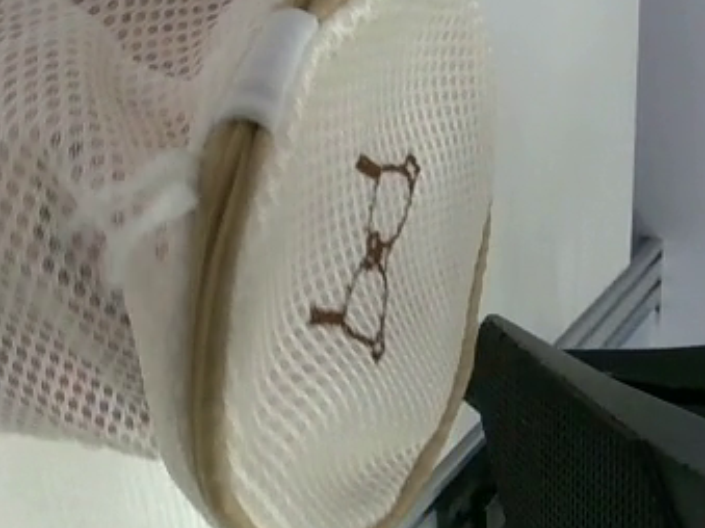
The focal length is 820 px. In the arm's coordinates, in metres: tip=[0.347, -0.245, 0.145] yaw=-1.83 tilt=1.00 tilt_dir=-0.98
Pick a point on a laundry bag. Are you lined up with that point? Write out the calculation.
Laundry bag: pixel (204, 271)
Spot straight below the gripper: (176, 321)
Gap right in the picture ~ 0.003 m
Gap up in the picture ~ 0.010 m
Picture right, in the arm's axes = (cos(yaw), sin(yaw)) = (cos(-1.83), sin(-1.83)) = (-0.256, -0.967)
Picture up, in the arm's axes = (-sin(yaw), cos(yaw)) = (0.967, -0.256)
Move = gap right * picture right + gap up * picture up = 0.003 * (-0.256, -0.967) + 0.010 * (0.967, -0.256) = (0.009, -0.005) m
Target = tip + move = (0.347, -0.245) + (0.009, -0.005) = (0.356, -0.250) m
Length of the move = sqrt(0.009**2 + (-0.005)**2) = 0.010 m
Lined up (within 0.02 m)? 0.010 < 0.02, so yes
